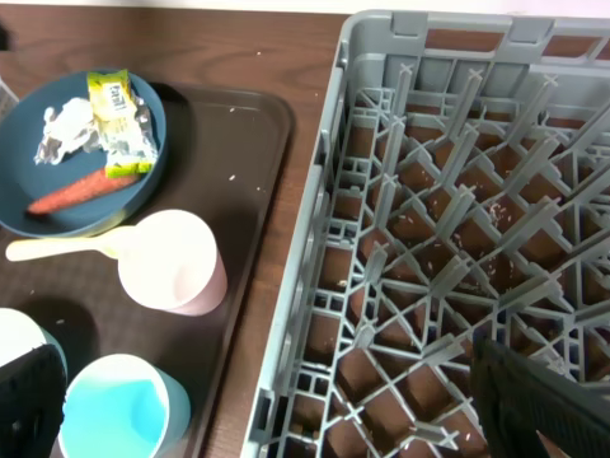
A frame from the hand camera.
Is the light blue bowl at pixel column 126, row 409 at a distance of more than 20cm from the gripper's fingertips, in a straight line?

Yes.

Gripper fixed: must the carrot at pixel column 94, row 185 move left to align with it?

No.

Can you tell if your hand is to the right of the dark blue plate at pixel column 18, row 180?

Yes.

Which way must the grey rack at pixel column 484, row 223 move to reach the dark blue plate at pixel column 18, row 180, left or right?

left

